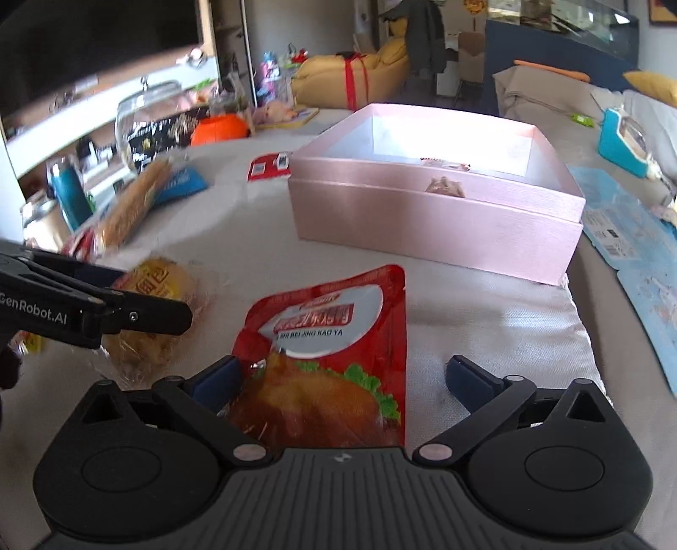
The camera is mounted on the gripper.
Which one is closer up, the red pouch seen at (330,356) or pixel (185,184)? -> the red pouch seen at (330,356)
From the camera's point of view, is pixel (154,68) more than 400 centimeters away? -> nope
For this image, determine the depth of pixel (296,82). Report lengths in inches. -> 62.2 inches
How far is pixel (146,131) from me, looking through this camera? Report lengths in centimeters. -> 63.7 centimeters
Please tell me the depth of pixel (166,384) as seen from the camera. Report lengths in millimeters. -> 77 millimeters
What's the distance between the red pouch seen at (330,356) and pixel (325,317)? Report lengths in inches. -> 0.8 inches
